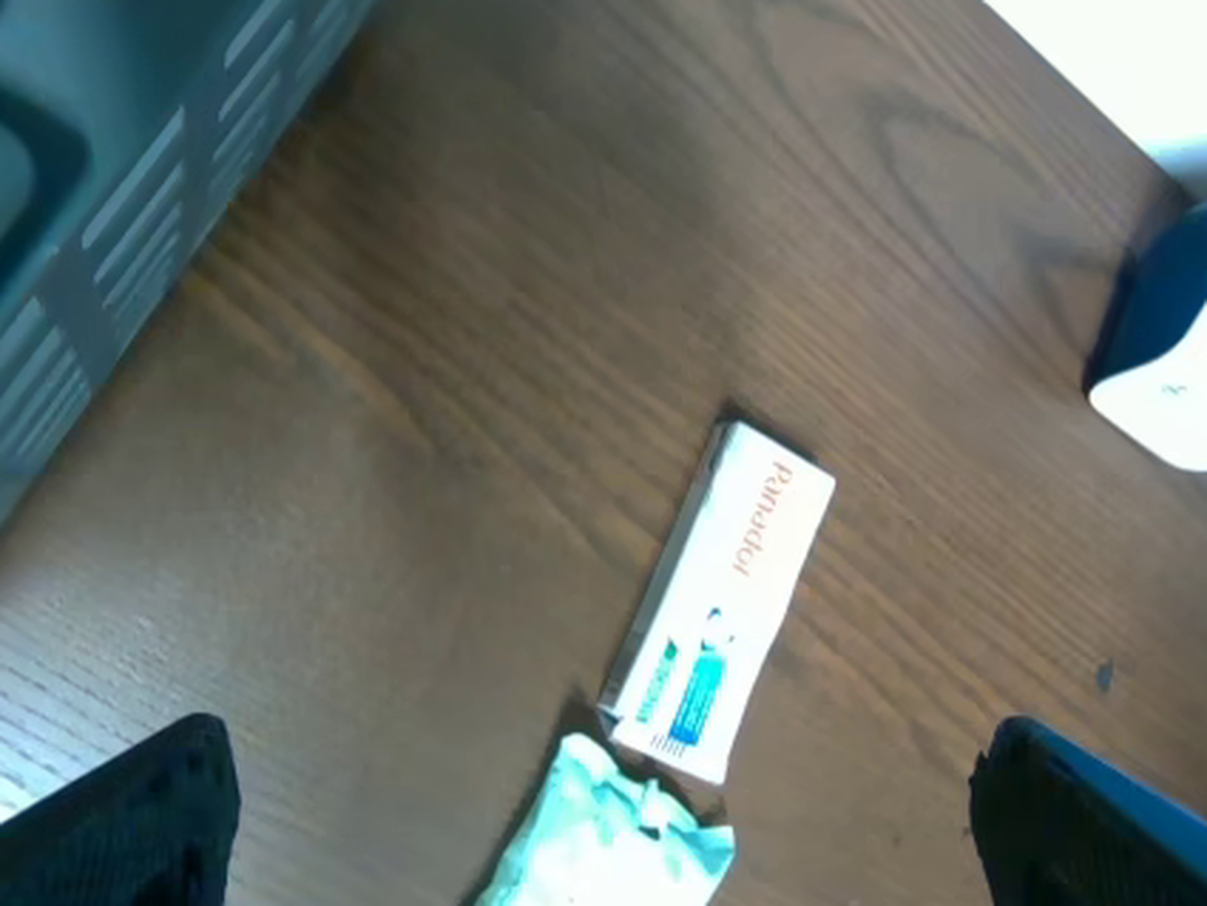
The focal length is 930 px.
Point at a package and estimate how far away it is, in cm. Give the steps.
Position in the image: (739, 543)
Endpoints: (654, 756), (783, 447)
Size in pixels = √((783 - 654)² + (756 - 447)²) = 335 px
True size ≈ 12.7 cm
Distance = focal length · true size / size in pixels = 930 · 12.7 / 335 = 35.3 cm
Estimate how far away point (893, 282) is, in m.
0.427
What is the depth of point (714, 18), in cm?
40.7
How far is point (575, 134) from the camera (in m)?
0.375
